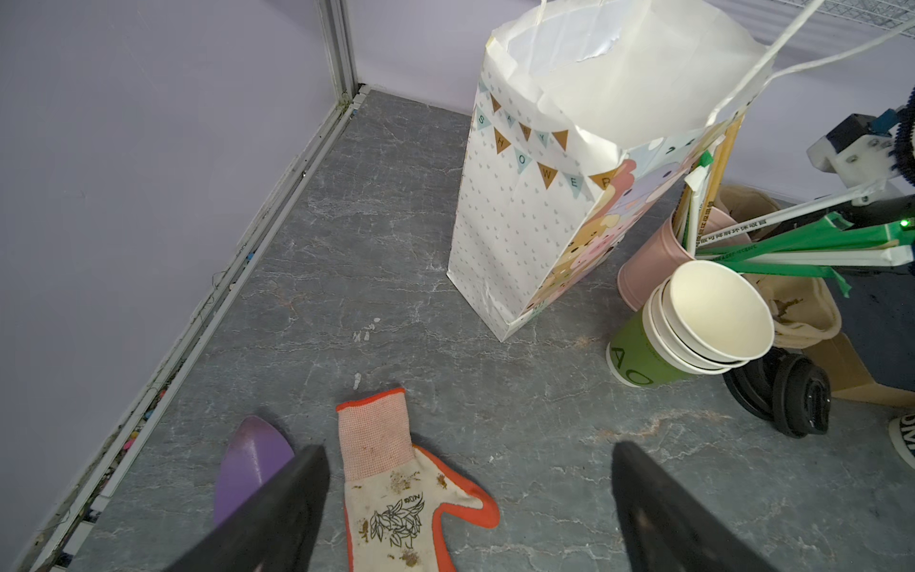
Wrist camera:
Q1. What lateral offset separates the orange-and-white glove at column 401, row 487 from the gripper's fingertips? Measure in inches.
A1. left: 2.1 in

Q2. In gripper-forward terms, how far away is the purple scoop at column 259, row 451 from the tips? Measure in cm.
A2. 13.8 cm

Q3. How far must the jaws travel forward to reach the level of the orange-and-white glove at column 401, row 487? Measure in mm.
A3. 120 mm

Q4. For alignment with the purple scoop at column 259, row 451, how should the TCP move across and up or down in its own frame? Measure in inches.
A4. left: 7.4 in, down: 7.0 in

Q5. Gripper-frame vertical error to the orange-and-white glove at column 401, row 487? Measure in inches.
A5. down: 7.9 in

